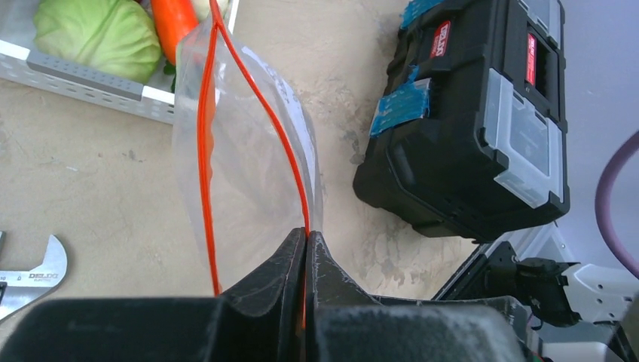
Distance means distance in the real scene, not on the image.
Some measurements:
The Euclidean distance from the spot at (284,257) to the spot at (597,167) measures 0.757 m.
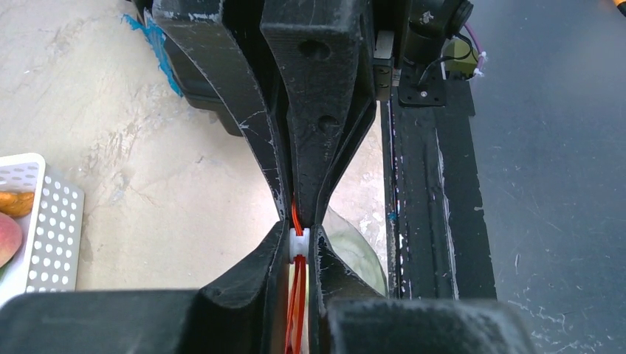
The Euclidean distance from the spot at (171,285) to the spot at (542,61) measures 0.639 m.
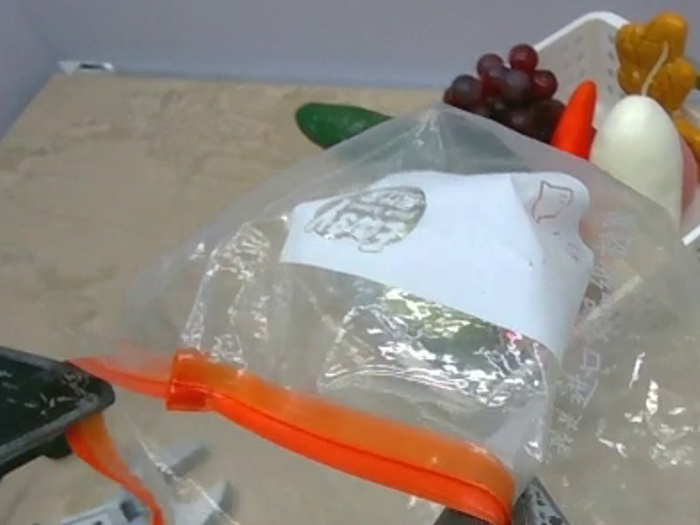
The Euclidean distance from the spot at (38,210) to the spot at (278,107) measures 0.226 m.
